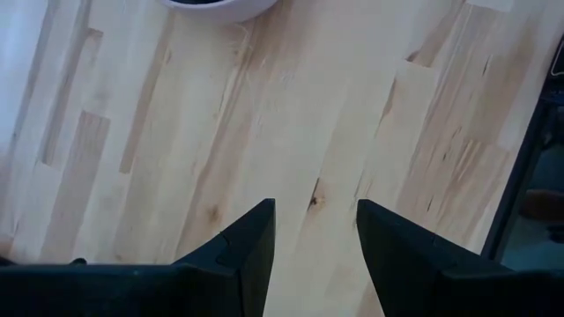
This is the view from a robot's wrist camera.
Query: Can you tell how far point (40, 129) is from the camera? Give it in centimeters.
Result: Looks like 35.8 cm.
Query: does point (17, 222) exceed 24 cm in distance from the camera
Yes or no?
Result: yes
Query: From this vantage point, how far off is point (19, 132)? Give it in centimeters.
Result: Looks like 36.0 cm.
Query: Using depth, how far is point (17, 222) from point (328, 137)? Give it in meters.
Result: Around 0.405 m, point to point.
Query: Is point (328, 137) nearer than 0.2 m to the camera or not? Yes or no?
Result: no
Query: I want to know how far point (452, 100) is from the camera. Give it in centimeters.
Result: It's 31.7 cm away.
